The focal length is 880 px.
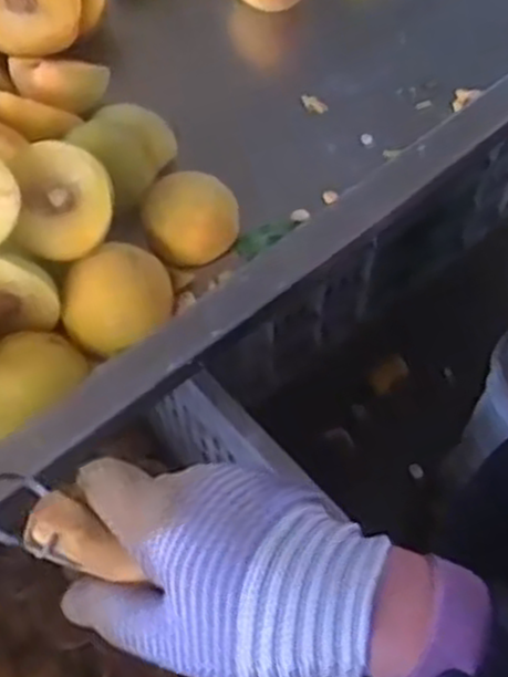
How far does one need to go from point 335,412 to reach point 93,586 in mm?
544

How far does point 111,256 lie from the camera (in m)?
0.509

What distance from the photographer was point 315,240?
48.9 cm

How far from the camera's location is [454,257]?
0.969 metres

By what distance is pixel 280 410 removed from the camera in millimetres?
875

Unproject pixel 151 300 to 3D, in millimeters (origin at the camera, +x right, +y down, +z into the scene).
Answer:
(-58, -22, 501)

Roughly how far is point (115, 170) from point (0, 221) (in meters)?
0.099

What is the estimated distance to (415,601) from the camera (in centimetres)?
32.3

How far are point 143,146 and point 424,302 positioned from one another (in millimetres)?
469

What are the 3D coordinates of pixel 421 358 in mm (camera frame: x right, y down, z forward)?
(181, 22, 932)

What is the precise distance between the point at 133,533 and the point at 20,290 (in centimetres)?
19.8

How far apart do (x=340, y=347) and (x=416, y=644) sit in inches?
23.13

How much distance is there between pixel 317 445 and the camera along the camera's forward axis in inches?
34.34

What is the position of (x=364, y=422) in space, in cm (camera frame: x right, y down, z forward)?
(11.4, 8.5, 88.7)

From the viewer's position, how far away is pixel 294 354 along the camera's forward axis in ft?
2.869

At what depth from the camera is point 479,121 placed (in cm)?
52.7

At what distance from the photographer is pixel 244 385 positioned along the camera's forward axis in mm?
870

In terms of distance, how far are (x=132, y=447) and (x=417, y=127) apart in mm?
431
